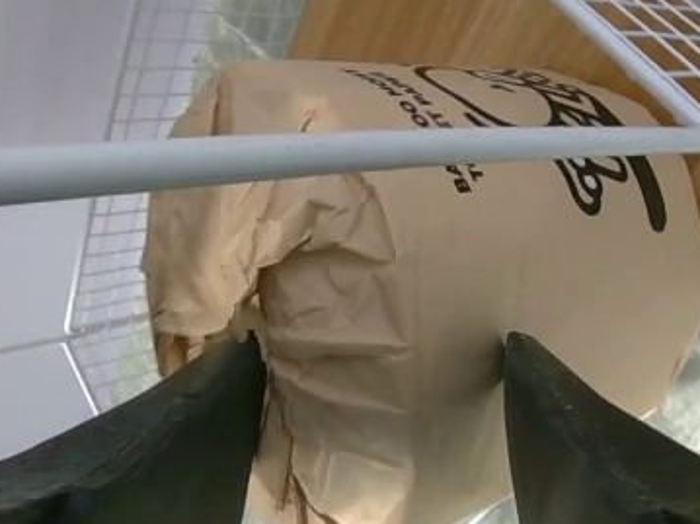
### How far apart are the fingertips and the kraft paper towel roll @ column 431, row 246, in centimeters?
3 cm

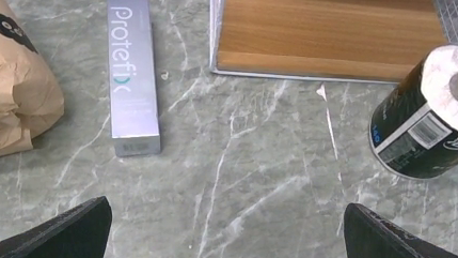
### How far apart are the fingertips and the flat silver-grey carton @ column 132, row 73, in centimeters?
29 cm

